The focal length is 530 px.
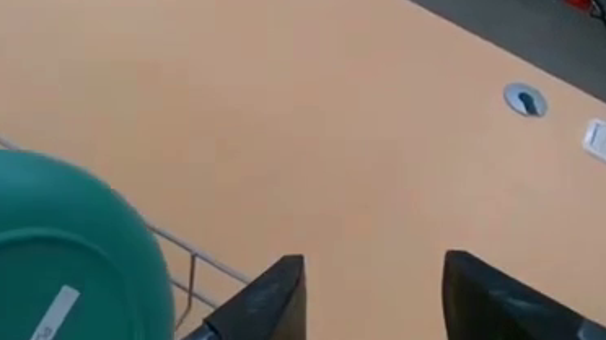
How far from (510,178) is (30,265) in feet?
2.11

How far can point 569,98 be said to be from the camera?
2.948 ft

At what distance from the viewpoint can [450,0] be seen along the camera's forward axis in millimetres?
2443

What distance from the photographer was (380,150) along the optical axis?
735 mm

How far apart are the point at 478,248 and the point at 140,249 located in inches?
18.30

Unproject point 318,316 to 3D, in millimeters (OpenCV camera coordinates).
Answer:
(17, 158, 565)

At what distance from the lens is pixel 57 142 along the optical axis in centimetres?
63.8

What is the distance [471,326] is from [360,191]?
1.969 feet

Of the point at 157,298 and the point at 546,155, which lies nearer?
the point at 157,298

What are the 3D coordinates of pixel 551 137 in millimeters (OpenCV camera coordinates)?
(393, -51, 827)

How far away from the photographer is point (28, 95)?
2.207 ft

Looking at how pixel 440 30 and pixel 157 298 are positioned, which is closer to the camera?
pixel 157 298

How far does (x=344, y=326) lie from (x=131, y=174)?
0.30m

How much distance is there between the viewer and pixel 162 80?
28.84 inches

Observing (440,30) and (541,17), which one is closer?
(440,30)

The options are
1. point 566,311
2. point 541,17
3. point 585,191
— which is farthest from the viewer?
point 541,17

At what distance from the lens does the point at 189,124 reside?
695mm

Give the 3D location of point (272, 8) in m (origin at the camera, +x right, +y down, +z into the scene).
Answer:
(-0.049, -0.264, 0.883)

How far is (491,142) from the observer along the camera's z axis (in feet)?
2.59

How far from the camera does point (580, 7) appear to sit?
8.672ft

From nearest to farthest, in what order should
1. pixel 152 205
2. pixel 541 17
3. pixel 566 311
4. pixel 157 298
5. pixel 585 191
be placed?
1. pixel 566 311
2. pixel 157 298
3. pixel 152 205
4. pixel 585 191
5. pixel 541 17

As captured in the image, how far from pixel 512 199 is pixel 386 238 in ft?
0.69

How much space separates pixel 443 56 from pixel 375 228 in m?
0.39
